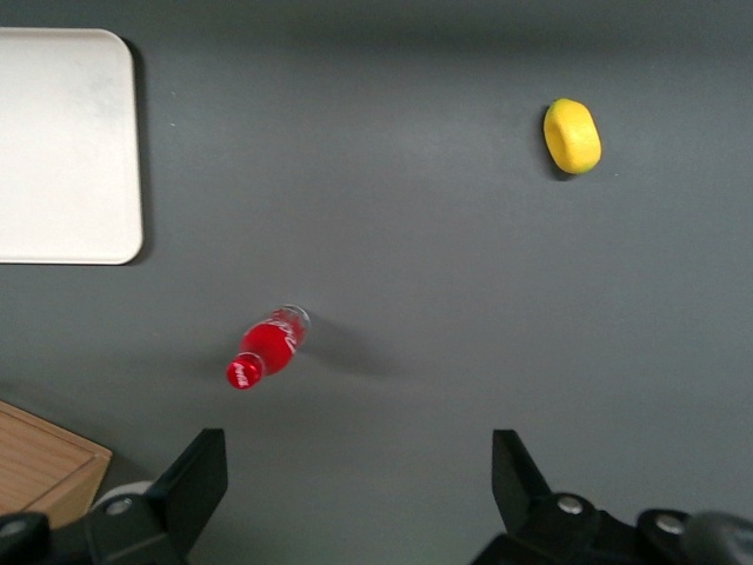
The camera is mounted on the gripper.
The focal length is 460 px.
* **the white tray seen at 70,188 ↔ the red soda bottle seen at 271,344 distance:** 33.9 centimeters
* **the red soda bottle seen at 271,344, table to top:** 18.1 centimeters
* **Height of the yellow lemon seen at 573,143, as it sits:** 4.9 centimeters
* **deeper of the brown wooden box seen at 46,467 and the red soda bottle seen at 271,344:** The brown wooden box
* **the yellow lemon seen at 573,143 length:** 8.7 centimeters
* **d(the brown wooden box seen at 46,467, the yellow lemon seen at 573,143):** 71.1 centimeters
